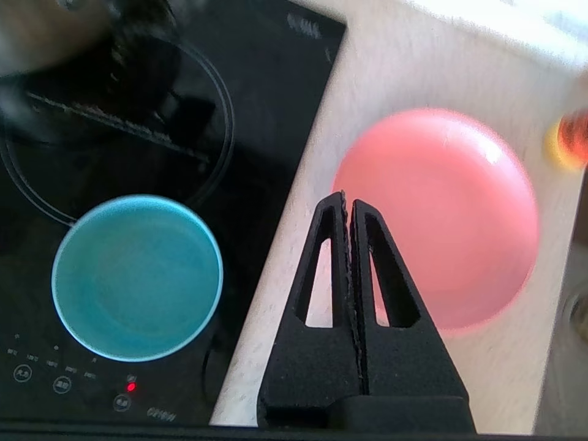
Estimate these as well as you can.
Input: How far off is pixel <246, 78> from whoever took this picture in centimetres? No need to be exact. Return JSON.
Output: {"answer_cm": 38}
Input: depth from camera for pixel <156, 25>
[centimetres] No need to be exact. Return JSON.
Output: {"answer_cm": 38}
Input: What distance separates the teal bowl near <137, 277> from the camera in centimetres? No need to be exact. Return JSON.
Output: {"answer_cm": 33}
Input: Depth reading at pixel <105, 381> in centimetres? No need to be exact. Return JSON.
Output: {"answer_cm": 32}
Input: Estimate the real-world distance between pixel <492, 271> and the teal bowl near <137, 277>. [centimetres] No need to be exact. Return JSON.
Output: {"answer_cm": 32}
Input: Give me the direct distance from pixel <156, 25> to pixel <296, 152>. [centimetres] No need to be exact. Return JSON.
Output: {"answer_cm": 18}
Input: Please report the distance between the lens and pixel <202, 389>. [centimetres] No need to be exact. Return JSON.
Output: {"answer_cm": 33}
